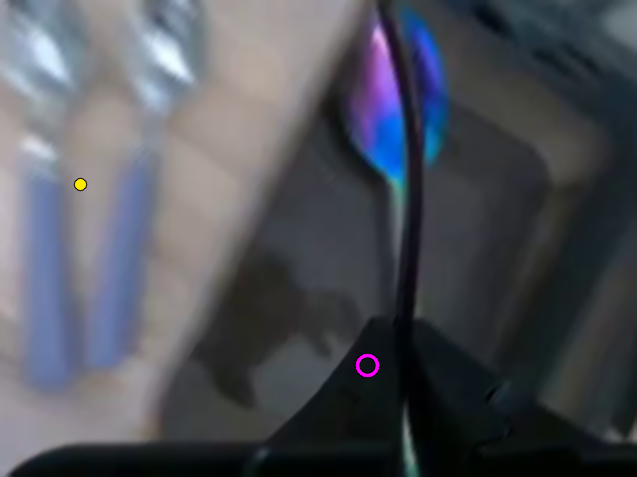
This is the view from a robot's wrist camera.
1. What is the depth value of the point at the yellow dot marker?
approximately 22.5 cm
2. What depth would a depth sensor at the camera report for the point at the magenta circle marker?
approximately 8.0 cm
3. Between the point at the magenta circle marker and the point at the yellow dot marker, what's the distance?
approximately 18.7 cm
